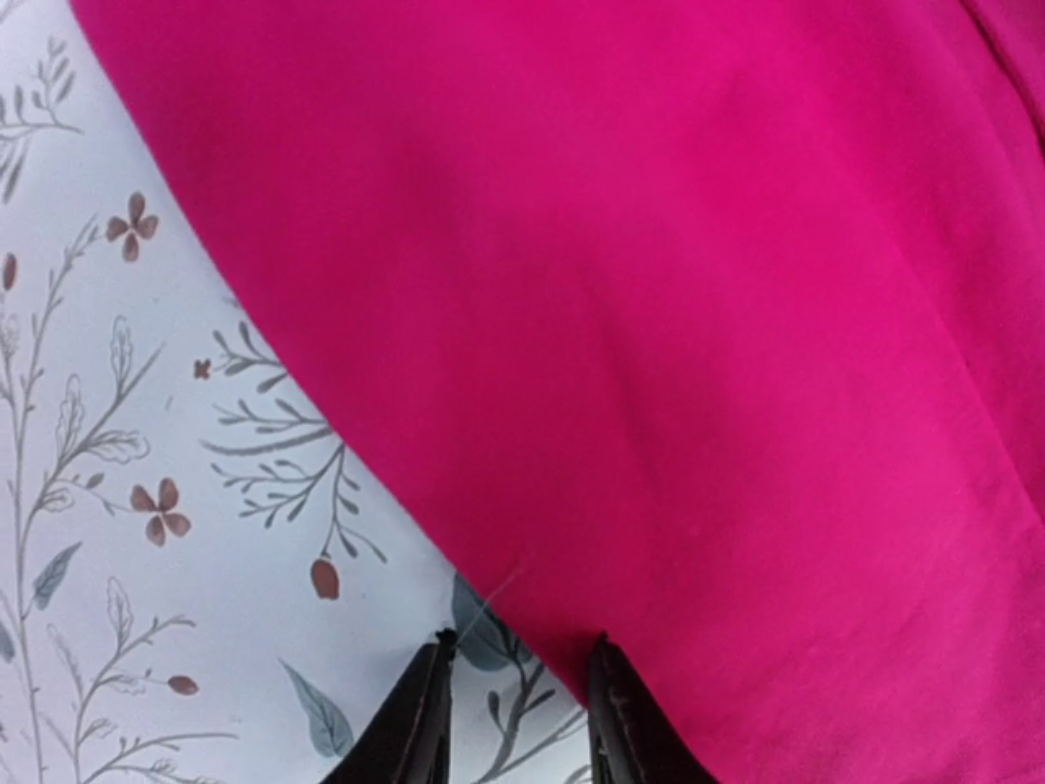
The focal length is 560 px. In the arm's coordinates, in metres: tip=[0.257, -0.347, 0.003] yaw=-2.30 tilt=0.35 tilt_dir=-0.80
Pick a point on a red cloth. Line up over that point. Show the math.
Red cloth: pixel (658, 286)
Going straight down, the gripper lands at: (519, 662)
Gap right in the picture ≈ 0.022 m
Gap up in the picture ≈ 0.067 m
Picture right, in the arm's axes = (cos(yaw), sin(yaw)) = (cos(-2.30), sin(-2.30)) = (-0.666, -0.746)
Picture up, in the arm's axes = (-sin(yaw), cos(yaw)) = (0.746, -0.666)
Move = gap right · picture right + gap up · picture up = 0.022 · (-0.666, -0.746) + 0.067 · (0.746, -0.666) = (0.035, -0.061) m
Goal = tip + move = (0.257, -0.347) + (0.035, -0.061) = (0.292, -0.408) m
Length of the move = √(0.035² + (-0.061)²) = 0.070 m
Already lined up (within 0.02 m)? 0.070 ≥ 0.02, so no
